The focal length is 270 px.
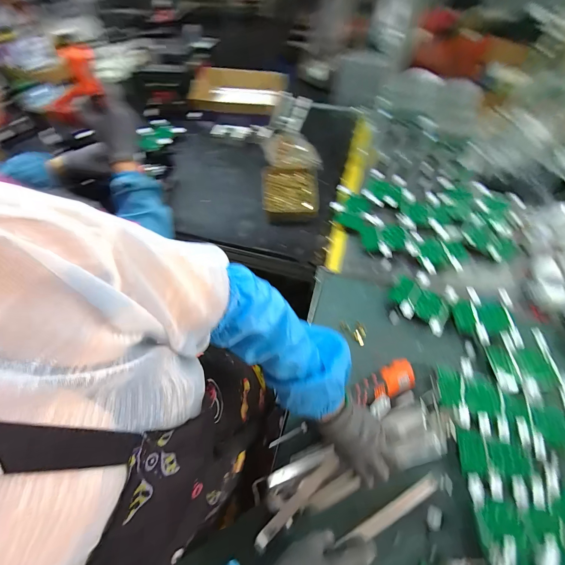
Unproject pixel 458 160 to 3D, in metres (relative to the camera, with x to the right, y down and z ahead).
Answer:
(0.485, -0.335, 0.748)

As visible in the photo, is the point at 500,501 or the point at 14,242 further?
the point at 500,501

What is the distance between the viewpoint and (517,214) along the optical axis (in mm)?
698

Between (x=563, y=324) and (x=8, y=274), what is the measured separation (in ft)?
2.773

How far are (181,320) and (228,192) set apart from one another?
0.644m

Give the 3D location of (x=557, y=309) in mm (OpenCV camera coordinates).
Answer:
(582, 57, 576)

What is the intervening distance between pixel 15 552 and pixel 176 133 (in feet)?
3.332

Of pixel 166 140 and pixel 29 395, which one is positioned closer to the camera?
pixel 29 395

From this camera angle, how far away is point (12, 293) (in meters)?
0.137

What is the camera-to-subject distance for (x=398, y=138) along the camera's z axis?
2.660ft

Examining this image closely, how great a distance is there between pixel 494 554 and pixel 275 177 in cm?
87.5

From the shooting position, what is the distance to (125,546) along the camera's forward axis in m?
0.186

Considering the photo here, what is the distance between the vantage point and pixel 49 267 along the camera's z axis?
0.479ft

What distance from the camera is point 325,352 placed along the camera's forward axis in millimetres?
380

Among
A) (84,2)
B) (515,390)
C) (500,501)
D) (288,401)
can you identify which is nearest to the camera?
(288,401)

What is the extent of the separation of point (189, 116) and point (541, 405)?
1.178 m

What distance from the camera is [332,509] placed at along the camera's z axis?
17.61 inches

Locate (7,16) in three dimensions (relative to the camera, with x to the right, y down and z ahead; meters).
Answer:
(-1.009, -0.976, 0.996)

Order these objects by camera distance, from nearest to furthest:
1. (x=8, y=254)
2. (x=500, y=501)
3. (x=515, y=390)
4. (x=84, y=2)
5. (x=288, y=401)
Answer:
1. (x=8, y=254)
2. (x=288, y=401)
3. (x=500, y=501)
4. (x=515, y=390)
5. (x=84, y=2)

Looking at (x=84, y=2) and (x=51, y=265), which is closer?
(x=51, y=265)

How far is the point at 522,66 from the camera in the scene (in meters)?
0.944

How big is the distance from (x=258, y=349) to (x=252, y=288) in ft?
0.250

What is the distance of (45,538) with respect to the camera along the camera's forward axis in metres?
0.133
